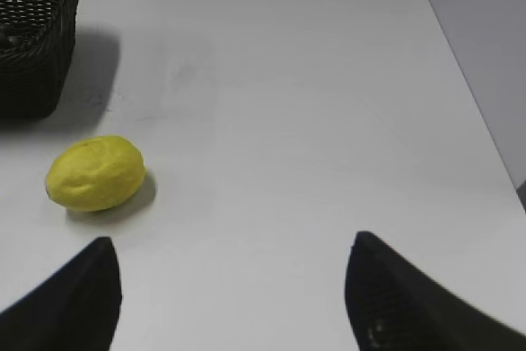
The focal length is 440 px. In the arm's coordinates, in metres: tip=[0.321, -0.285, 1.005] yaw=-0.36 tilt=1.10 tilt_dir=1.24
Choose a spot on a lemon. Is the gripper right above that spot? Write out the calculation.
Lemon: at (100, 172)
Where the gripper would land: below the image
Gap right in the image ≈ -0.112 m
Gap up in the image ≈ 0.170 m
Image right, in the arm's axes = (cos(yaw), sin(yaw)) = (cos(-0.36), sin(-0.36)) = (0.936, -0.352)
Image up, in the arm's axes = (-sin(yaw), cos(yaw)) = (0.352, 0.936)
Move = gap right × image right + gap up × image up = -0.112 × (0.936, -0.352) + 0.170 × (0.352, 0.936) = (-0.045, 0.199) m
New position = tip + move = (0.321, -0.285) + (-0.045, 0.199) = (0.276, -0.086) m
Distance to move = √((-0.045)² + 0.199²) = 0.204 m
Lined up (within 0.02 m)? 0.204 ≥ 0.02, so no
